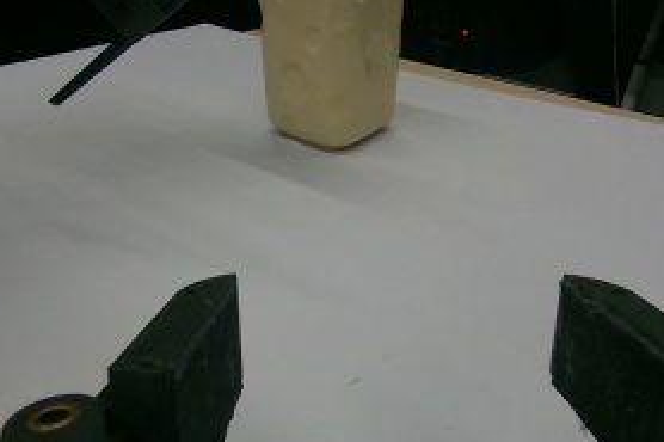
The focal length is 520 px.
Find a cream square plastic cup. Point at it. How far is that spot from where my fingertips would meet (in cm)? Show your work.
Where the fingertips would meet: at (393, 306), depth ≈ 11.2 cm
Cream square plastic cup: at (330, 29), depth ≈ 32.6 cm
Ahead = object depth - fingertip depth = 32.6 - 11.2 = 21.4 cm
Right of the fingertips ≈ -2.3 cm
Down from the fingertips ≈ -16.2 cm
Straight-line distance = √(ahead² + right² + down²) = √(21.4² + (-2.3)² + (-16.2)²) = 26.9 cm
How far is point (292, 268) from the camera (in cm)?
27.2
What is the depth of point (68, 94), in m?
0.29
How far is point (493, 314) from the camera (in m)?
0.25
